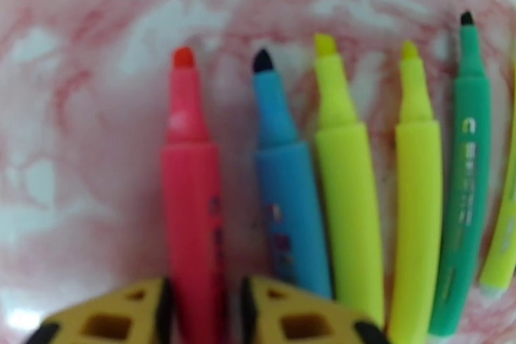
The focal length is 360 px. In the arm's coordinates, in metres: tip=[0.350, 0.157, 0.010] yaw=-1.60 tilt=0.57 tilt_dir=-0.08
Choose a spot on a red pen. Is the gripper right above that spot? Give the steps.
Red pen: at (190, 191)
Spot straight below the gripper: (217, 297)
Error right in the image: about -0.007 m
Error up in the image: about 0.031 m
Image right, in the arm's axes = (cos(yaw), sin(yaw)) = (cos(-1.60), sin(-1.60)) = (-0.029, -1.000)
Image up, in the arm's axes = (-sin(yaw), cos(yaw)) = (1.000, -0.029)
Move = error right * image right + error up * image up = -0.007 * (-0.029, -1.000) + 0.031 * (1.000, -0.029) = (0.031, 0.006) m
New position = tip + move = (0.350, 0.157) + (0.031, 0.006) = (0.381, 0.163) m
Length of the move = sqrt(0.031^2 + 0.006^2) = 0.032 m
Lined up (within 0.02 m)? 0.032 >= 0.02, so no
